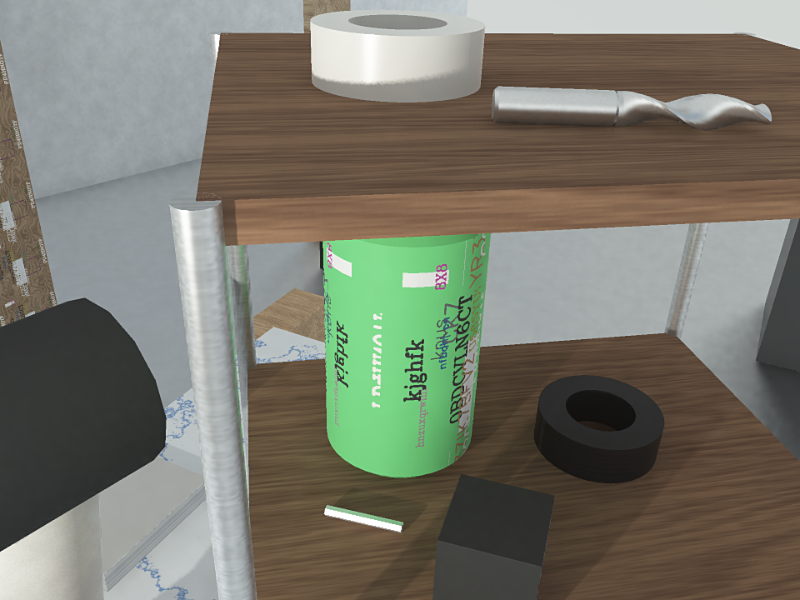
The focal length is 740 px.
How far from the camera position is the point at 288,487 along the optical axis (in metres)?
0.322

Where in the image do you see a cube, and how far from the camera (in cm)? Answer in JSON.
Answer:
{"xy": [492, 542], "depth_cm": 25.1}

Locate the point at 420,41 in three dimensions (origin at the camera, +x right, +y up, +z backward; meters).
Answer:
(0.006, 0.075, -0.216)

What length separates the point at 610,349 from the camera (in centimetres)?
43.0

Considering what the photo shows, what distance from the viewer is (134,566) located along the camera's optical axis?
722 mm

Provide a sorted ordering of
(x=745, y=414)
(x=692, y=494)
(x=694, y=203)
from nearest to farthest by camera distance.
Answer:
(x=694, y=203), (x=692, y=494), (x=745, y=414)

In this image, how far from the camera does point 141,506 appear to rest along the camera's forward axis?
0.761 meters

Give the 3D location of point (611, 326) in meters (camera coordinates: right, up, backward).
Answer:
(0.711, -0.088, -2.500)

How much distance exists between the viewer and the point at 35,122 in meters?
3.238

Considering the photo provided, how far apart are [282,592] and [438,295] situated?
0.407 ft

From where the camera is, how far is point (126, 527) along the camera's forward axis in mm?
736

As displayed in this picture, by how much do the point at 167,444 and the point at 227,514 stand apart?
750 mm

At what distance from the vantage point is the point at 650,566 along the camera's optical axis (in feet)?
0.951

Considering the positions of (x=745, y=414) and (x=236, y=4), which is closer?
(x=745, y=414)

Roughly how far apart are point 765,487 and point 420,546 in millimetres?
160

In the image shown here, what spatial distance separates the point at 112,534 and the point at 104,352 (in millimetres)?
502

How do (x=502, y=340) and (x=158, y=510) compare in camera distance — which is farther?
(x=502, y=340)

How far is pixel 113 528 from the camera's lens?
2.406 feet
